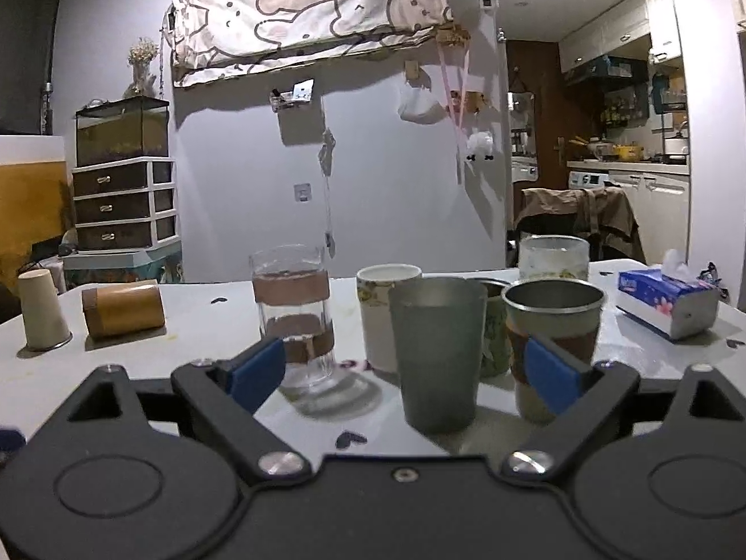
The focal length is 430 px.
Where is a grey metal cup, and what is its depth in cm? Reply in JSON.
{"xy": [436, 314], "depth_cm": 29.6}
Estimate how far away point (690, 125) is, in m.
1.74
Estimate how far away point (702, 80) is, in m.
1.57
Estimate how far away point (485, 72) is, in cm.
133.3
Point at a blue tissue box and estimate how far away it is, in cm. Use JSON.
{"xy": [681, 309], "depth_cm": 41.6}
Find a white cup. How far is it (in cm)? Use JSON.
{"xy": [373, 281], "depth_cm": 40.3}
